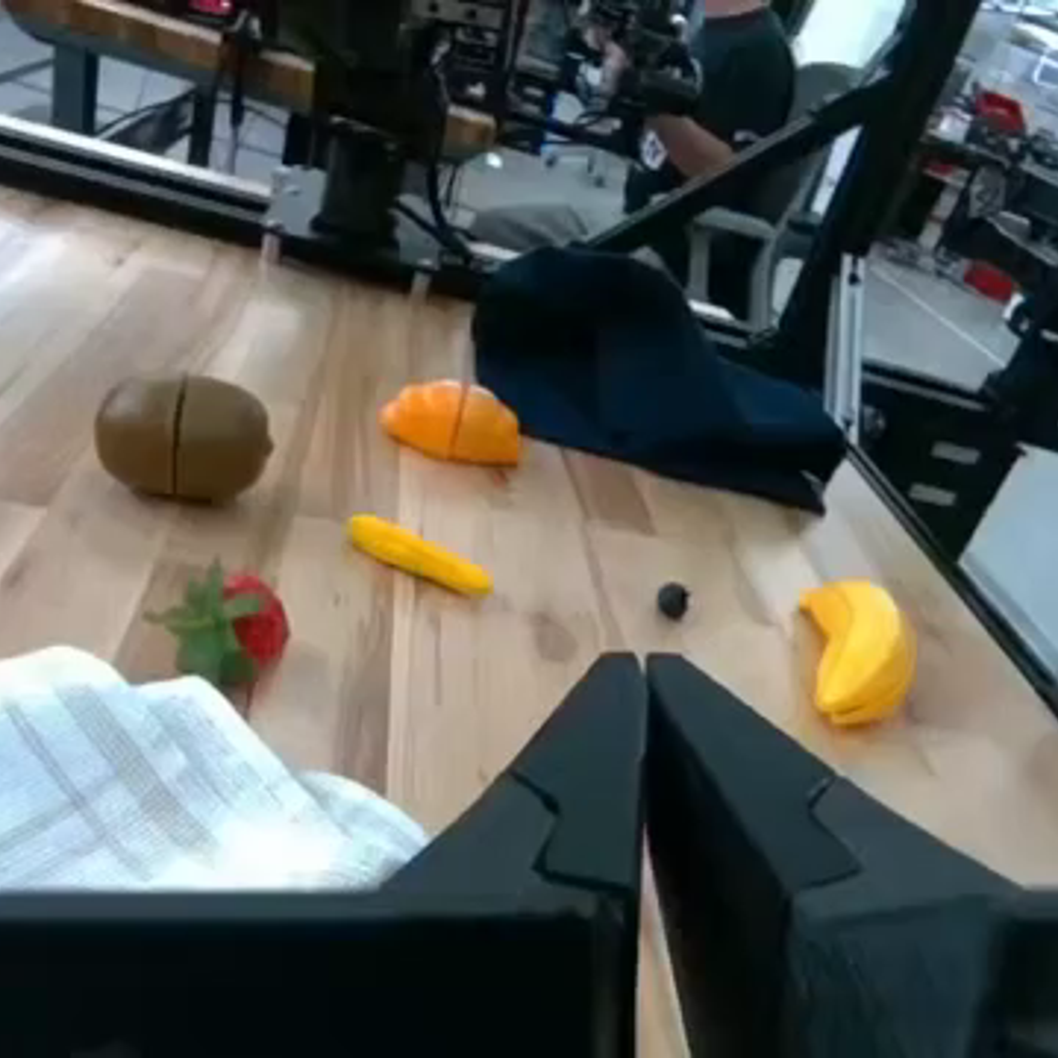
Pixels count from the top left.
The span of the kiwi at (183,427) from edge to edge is 2.6 inches.
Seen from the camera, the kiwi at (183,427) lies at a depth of 14.7 inches.
